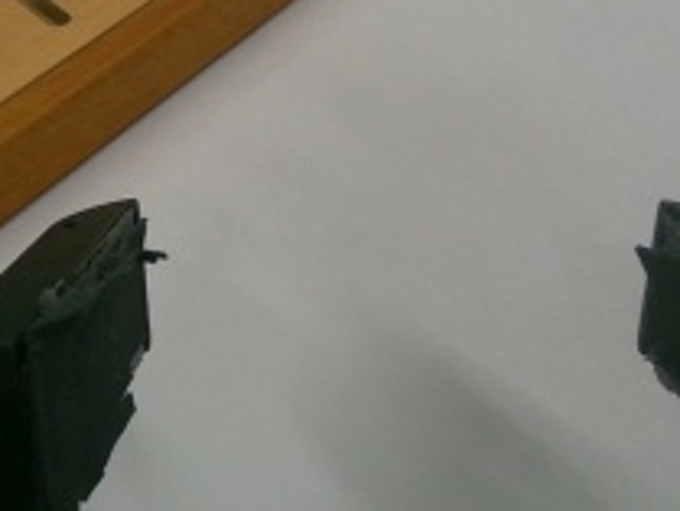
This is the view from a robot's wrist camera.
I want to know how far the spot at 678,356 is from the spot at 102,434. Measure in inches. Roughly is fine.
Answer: Around 3 inches, point to point.
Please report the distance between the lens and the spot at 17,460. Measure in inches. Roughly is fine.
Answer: 3 inches.
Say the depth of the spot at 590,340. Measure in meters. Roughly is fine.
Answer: About 0.14 meters from the camera.
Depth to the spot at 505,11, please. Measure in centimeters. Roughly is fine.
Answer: Depth: 19 centimeters.
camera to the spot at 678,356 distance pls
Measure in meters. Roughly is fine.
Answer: The camera is 0.09 meters from the spot at 678,356.
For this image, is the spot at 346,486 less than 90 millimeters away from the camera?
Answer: no
